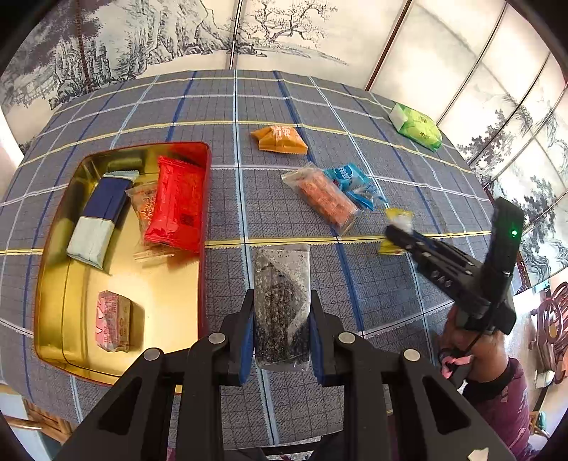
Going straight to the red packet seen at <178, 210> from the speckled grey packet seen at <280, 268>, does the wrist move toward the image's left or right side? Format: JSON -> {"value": "left"}
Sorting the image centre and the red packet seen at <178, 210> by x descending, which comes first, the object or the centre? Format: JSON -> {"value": "the centre"}
